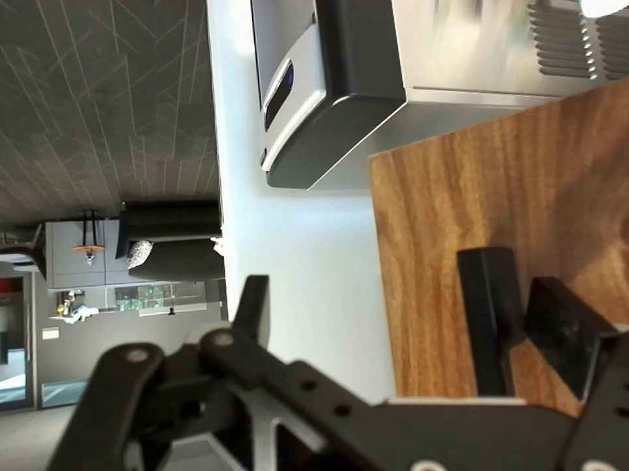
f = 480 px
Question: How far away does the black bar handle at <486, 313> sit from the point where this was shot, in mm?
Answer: 170 mm

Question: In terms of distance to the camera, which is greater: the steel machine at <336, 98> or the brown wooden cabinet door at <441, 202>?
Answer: the steel machine

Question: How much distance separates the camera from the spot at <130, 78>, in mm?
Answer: 2563 mm

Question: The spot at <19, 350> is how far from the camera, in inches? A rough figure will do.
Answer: 226 in

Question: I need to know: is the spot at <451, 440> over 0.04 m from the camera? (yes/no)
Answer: yes

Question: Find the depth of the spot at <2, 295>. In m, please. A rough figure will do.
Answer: 5.83 m

